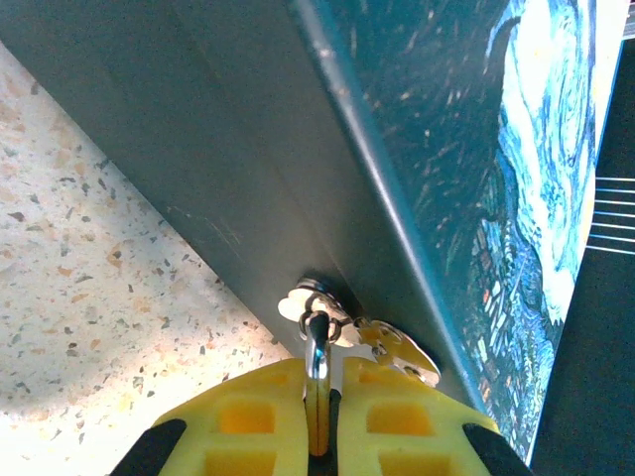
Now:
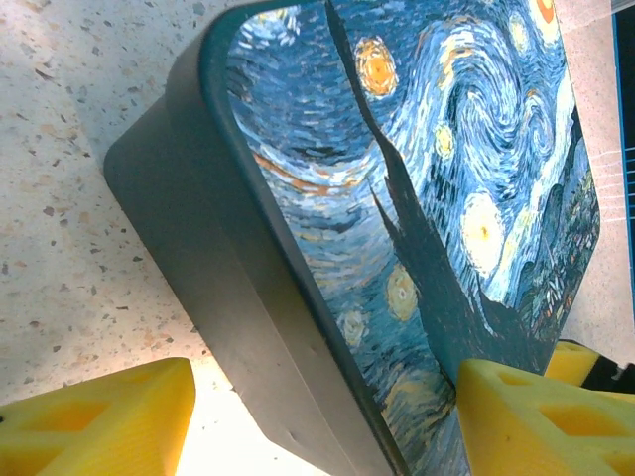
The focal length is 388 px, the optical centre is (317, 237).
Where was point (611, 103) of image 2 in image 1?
[597, 124]
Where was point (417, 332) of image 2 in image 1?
moved
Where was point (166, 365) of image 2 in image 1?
on the gripper
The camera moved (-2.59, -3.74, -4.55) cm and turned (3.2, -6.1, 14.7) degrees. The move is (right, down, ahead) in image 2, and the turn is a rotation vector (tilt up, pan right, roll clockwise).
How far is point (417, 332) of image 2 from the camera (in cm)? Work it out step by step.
Match in image 1: it moved, so can't triangulate
Depth by eye ~ 8.6 cm
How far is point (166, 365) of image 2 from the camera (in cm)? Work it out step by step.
Match in image 1: it moves with the camera, so can't triangulate
Depth by eye ~ 8.3 cm
